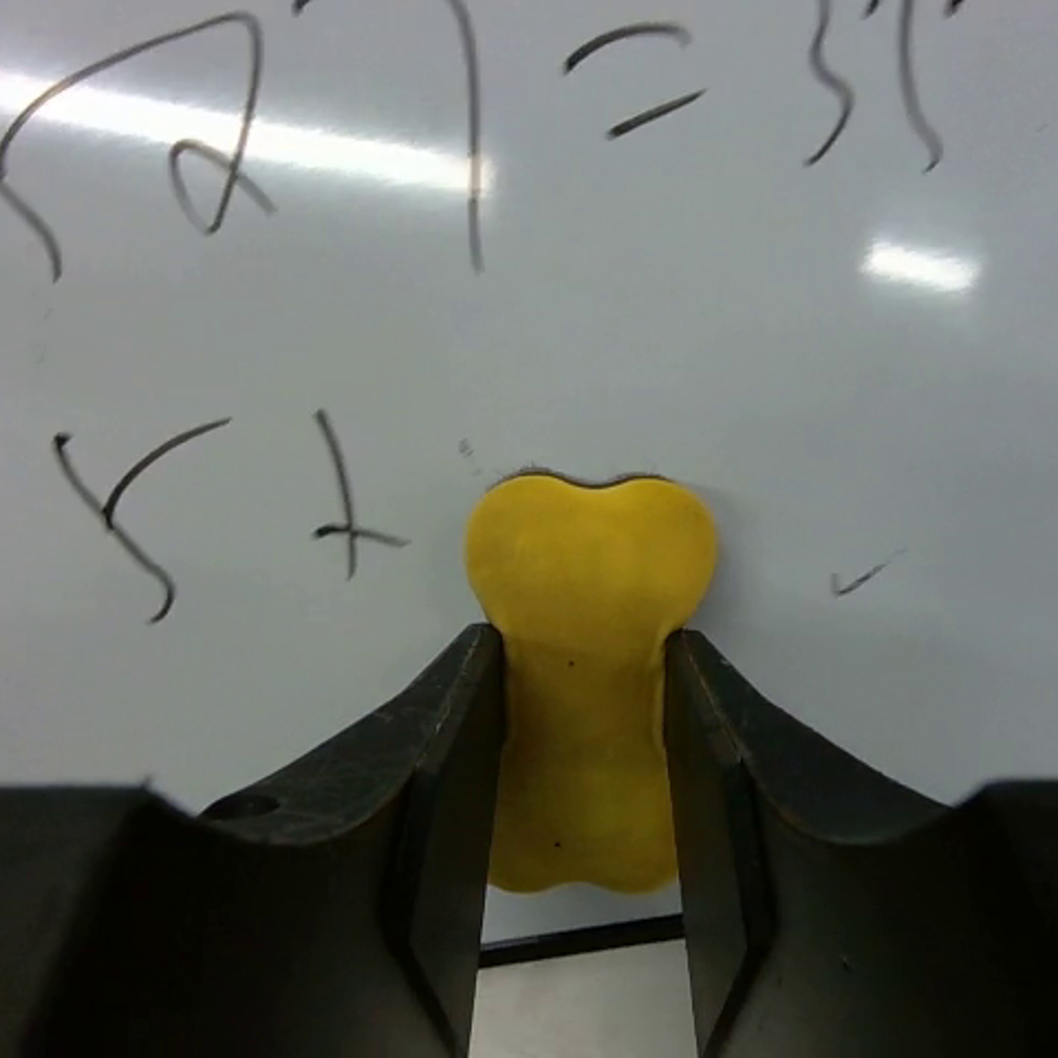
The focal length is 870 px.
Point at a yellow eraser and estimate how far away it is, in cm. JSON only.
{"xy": [583, 571], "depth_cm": 13.5}
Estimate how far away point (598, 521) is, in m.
0.135
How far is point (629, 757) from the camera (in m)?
0.140
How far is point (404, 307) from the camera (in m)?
0.145
